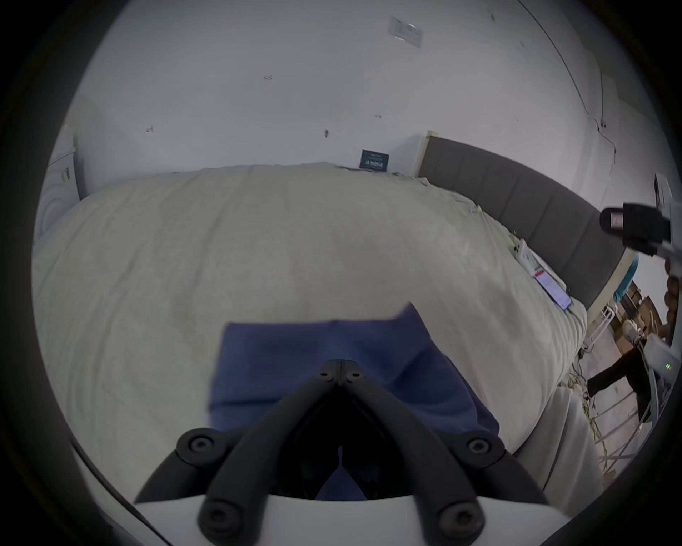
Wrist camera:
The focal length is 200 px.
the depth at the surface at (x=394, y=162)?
1.113 m

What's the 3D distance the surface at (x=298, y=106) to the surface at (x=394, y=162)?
0.656 m

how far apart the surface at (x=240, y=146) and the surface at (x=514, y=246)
1.260 m

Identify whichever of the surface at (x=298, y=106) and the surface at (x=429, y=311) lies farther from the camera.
the surface at (x=298, y=106)

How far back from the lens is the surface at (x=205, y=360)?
0.157 m

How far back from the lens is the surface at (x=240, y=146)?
0.817 m

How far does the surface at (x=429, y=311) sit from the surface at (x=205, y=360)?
0.282 m

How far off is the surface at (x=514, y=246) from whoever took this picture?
0.511 m

